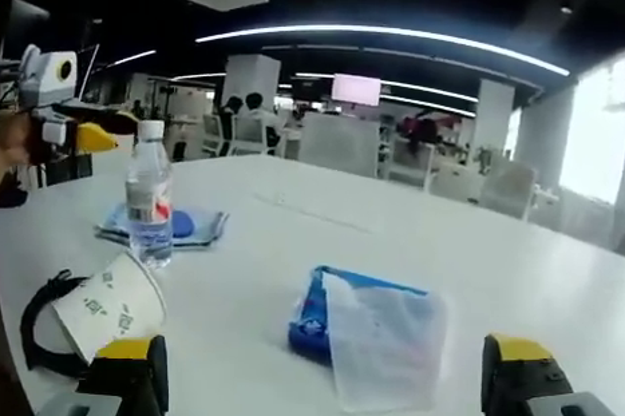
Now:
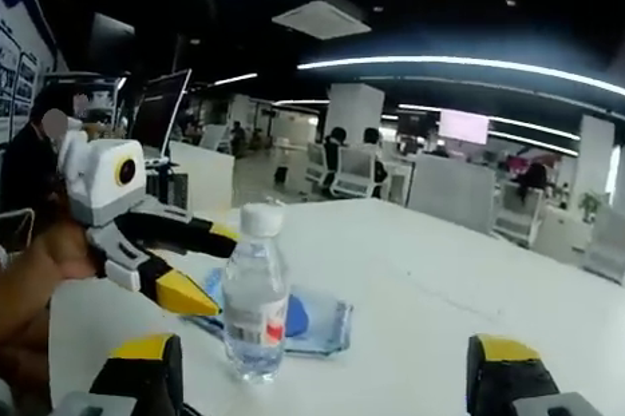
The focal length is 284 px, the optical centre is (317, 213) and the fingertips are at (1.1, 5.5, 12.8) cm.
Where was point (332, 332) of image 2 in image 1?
[211, 229]
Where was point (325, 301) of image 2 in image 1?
[208, 213]
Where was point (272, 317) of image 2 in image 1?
[159, 197]
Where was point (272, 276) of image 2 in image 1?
[157, 164]
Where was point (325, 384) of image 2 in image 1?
[204, 265]
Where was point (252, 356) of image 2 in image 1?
[147, 236]
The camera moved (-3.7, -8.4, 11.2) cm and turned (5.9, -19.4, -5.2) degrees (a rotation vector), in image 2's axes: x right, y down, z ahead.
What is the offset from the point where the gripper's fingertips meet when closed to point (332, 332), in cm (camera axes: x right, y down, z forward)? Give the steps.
In image 1: (211, 229)
Lens distortion: too large to triangulate
Depth ≈ 32.4 cm
Right of the camera ≈ 1.8 cm
Down from the camera ≈ 14.5 cm
Offset = (right, down, depth) − fingertips = (1.8, 14.5, 32.4) − (1.1, 5.5, 12.8) = (0.7, 9.0, 19.6) cm
If I closed now, would that point be between the fingertips? no
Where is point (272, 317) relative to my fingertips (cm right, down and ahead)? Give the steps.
In image 1: (159, 197)
Lens distortion: too large to triangulate
Depth ≈ 21.3 cm
Right of the camera ≈ -3.6 cm
Down from the camera ≈ 8.3 cm
Offset = (right, down, depth) − fingertips = (-3.6, 8.3, 21.3) − (1.1, 5.5, 12.8) = (-4.7, 2.8, 8.5) cm
If I closed now, would that point be between the fingertips? no
